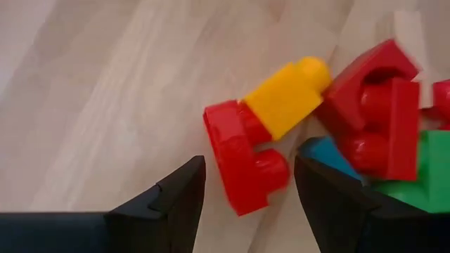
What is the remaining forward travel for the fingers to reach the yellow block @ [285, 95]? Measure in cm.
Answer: 3.5 cm
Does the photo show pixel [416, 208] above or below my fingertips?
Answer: below
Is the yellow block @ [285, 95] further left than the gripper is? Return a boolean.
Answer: false
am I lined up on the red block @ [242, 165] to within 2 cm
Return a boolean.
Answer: true
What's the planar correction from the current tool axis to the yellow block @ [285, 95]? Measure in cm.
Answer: 2.4 cm right and 2.8 cm up
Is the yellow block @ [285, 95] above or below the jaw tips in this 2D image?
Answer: above
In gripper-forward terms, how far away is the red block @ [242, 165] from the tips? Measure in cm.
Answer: 1.8 cm
